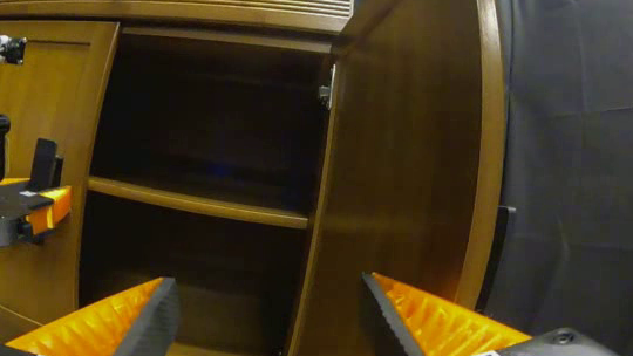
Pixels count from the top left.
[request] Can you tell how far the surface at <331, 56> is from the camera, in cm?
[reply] About 40.6 cm
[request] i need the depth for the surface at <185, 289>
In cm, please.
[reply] About 73.8 cm
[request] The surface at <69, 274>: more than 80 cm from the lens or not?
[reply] No
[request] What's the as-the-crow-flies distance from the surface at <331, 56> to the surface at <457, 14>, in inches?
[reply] About 11.1 in
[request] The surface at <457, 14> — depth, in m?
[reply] About 0.140 m
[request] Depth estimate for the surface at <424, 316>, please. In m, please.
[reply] About 0.117 m
